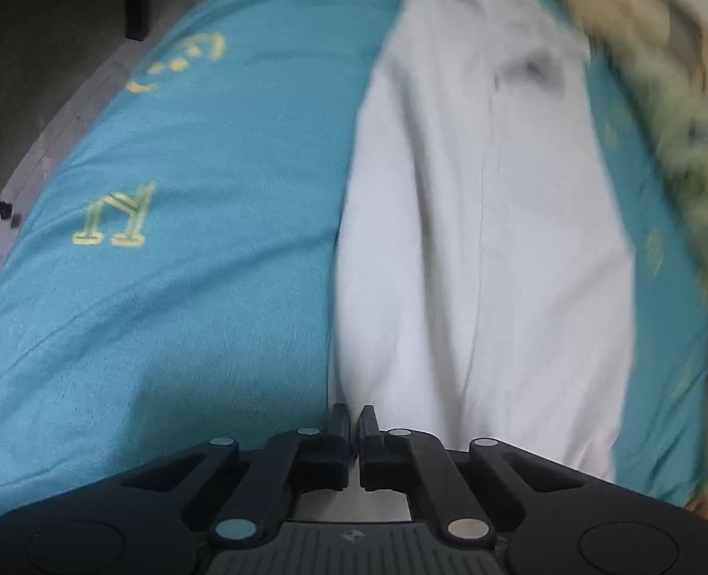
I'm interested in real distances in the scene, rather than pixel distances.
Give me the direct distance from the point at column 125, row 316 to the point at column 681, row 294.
approximately 69.6 cm
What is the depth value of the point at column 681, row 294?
approximately 46.7 cm
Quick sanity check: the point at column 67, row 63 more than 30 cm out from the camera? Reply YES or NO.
YES
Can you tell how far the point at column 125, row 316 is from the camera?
approximately 17.5 cm
